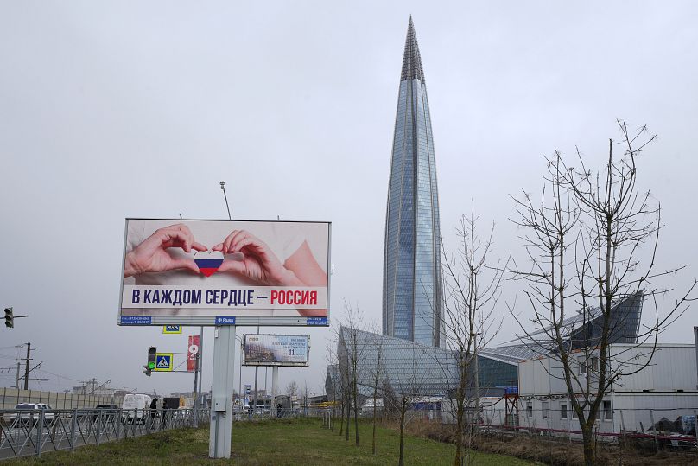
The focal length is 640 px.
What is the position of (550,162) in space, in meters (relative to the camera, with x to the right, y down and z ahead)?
(3.01, -1.05, 9.55)

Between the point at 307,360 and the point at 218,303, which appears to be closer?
the point at 218,303

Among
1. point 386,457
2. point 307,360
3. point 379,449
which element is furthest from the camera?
point 307,360

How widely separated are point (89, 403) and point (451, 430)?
1652 inches

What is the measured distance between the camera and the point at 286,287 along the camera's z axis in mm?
22734

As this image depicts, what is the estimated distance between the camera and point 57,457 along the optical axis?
18.0 meters

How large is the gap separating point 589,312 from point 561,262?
145cm

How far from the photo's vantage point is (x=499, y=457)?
28984 millimetres

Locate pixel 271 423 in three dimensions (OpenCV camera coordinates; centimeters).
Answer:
(-680, 1673, 5622)

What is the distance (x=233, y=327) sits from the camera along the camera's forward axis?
22.6m

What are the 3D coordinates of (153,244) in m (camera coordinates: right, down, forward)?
(-6.99, 0.40, 22.81)

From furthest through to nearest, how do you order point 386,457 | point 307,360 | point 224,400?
point 307,360 → point 386,457 → point 224,400

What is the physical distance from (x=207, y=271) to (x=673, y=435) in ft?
64.5

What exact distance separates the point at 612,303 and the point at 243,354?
66861 millimetres

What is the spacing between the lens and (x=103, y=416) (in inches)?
947

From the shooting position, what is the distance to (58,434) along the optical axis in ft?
66.1

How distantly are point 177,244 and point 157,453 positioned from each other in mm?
7395

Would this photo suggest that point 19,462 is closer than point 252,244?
Yes

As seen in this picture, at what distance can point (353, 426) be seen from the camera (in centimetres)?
5725

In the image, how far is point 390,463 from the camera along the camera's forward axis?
926 inches

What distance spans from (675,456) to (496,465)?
21.0 feet

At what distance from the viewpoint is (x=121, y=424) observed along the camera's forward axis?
26.8 meters
